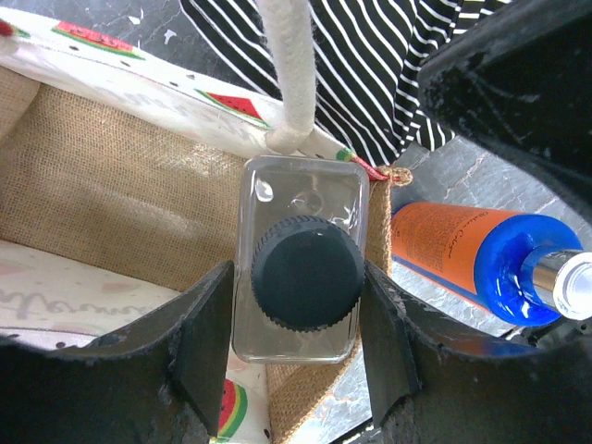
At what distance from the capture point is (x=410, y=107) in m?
0.252

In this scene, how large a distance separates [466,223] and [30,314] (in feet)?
0.749

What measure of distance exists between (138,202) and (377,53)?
19.9 centimetres

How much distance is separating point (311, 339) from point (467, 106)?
9.4 centimetres

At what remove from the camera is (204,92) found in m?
0.137

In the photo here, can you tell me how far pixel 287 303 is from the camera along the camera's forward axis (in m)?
0.105

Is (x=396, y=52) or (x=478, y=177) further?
(x=478, y=177)

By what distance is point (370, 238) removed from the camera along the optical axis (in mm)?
136

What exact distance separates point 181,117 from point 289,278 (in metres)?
0.138

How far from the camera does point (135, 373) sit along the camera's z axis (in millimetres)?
58

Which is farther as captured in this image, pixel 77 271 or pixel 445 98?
pixel 77 271

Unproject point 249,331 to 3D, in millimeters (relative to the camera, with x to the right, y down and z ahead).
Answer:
(-18, 39, 126)

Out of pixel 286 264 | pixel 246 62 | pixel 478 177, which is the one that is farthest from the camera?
pixel 478 177

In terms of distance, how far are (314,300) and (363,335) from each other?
0.126 ft

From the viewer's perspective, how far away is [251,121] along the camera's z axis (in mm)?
155

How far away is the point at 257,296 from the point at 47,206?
0.231 meters

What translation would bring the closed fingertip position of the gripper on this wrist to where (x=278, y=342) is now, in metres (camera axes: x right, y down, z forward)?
(-0.006, 0.023, -0.022)

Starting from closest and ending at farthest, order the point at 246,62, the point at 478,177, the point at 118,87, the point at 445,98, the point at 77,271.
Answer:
the point at 445,98, the point at 118,87, the point at 246,62, the point at 77,271, the point at 478,177

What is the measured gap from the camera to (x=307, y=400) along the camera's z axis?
0.142 metres

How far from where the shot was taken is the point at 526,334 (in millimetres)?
328

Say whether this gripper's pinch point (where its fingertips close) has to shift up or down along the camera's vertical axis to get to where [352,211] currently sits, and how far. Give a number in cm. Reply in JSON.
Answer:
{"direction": "up", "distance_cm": 2.3}

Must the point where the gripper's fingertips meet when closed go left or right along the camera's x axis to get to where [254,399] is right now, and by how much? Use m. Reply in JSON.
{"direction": "left", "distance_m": 0.019}

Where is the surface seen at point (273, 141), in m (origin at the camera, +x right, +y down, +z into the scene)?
(-0.012, -0.033, 0.152)

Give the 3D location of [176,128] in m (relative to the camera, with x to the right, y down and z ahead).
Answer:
(-0.082, -0.061, 0.234)

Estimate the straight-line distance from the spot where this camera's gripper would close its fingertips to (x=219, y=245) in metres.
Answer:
0.142

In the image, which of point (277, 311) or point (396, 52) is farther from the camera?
point (396, 52)

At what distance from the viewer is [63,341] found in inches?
6.06
